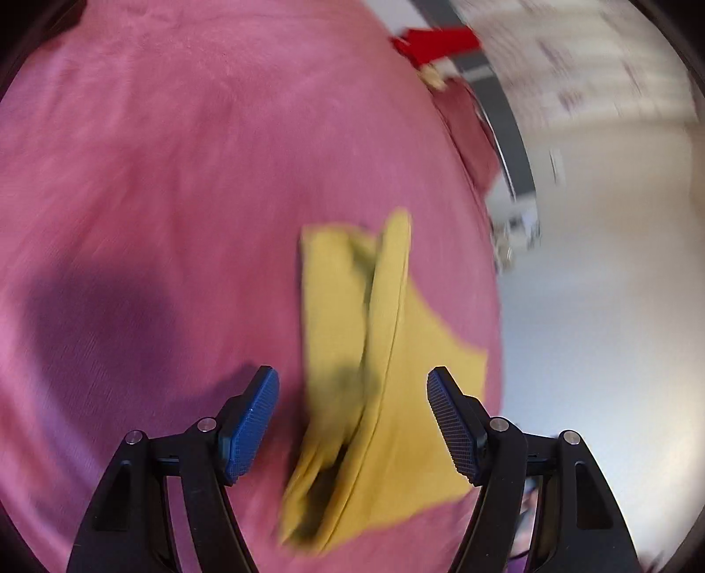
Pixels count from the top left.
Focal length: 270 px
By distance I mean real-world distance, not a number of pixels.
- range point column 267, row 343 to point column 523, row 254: 99.5 inches
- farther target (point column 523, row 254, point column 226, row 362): point column 523, row 254
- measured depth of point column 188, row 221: 4.5 inches
